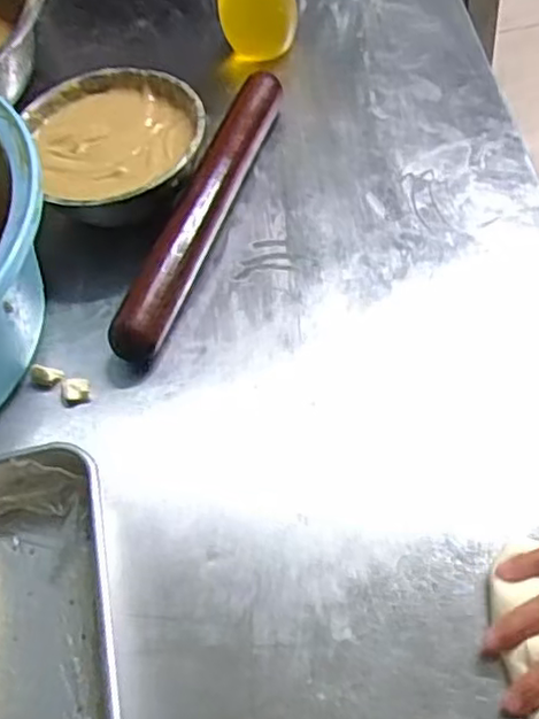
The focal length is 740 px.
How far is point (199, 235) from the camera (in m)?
0.624
